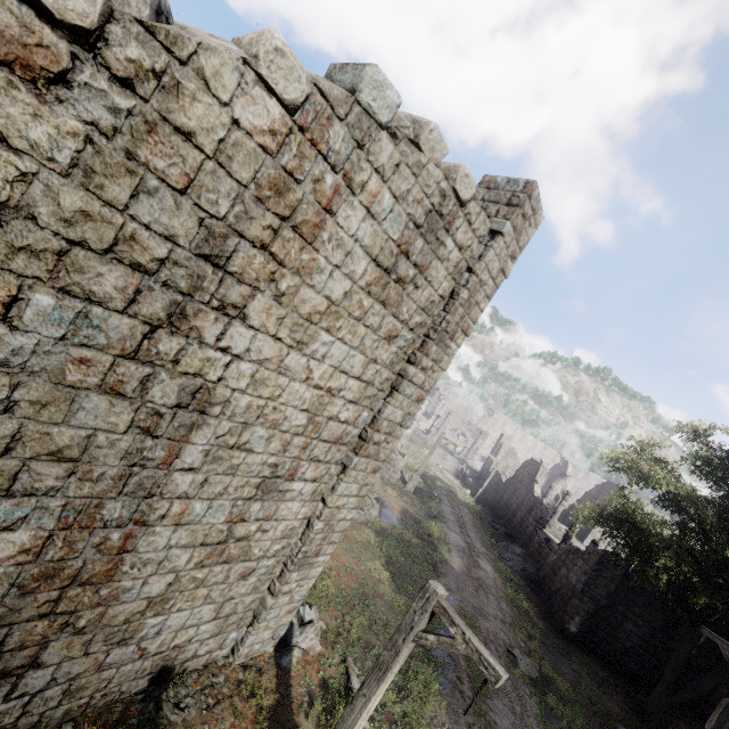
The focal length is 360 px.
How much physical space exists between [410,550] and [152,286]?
17680 mm

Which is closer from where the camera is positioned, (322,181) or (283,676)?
(322,181)

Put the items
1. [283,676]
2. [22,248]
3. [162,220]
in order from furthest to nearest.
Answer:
1. [283,676]
2. [162,220]
3. [22,248]

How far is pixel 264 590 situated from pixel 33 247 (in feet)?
25.9

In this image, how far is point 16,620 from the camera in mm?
4641

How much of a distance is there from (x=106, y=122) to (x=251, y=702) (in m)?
10.0

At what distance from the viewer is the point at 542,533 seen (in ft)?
88.0

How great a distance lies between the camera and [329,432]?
24.2ft

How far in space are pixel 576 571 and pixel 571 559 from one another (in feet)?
5.57

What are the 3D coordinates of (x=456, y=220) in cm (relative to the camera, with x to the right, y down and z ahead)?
(175, -275, 697)

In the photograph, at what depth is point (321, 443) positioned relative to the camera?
7.35 m

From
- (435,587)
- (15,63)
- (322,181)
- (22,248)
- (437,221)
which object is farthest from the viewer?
(437,221)

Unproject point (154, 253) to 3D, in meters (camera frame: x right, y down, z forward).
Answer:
(-2.24, -1.18, 3.88)

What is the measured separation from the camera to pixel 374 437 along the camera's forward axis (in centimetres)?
808

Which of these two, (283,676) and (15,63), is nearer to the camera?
(15,63)

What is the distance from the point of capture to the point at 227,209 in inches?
164

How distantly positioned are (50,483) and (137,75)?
4.36 meters

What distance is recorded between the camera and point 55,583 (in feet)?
15.7

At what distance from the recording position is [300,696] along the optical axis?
822cm

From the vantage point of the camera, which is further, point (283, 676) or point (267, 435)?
point (283, 676)

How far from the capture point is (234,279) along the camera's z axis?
15.1ft

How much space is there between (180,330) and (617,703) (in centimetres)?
2261

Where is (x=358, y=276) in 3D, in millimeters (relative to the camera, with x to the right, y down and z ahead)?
(-103, -1449, 5984)
